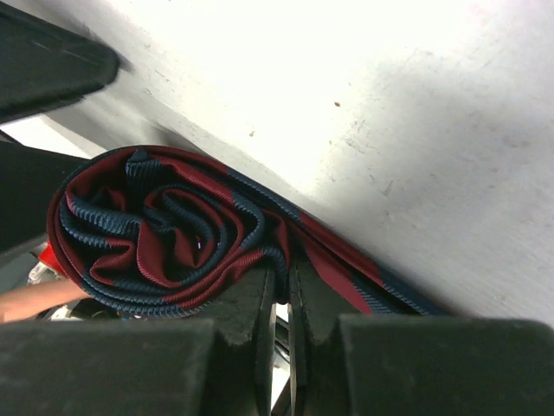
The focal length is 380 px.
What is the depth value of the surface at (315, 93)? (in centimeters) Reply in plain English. Along the camera's viewing axis, the surface at (315, 93) is 7.6 cm out.
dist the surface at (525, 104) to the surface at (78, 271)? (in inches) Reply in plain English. The distance from the surface at (525, 104) to the surface at (78, 271) is 4.9 in.
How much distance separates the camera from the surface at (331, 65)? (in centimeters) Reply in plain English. In this image, the depth of the surface at (331, 65) is roughly 6.7 cm.
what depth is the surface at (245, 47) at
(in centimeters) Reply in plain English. The distance between the lens and the surface at (245, 47) is 7.6 cm.
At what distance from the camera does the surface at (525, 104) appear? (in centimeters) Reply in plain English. The camera sees the surface at (525, 104) at a depth of 5.3 cm.
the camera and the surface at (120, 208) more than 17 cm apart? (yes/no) No.
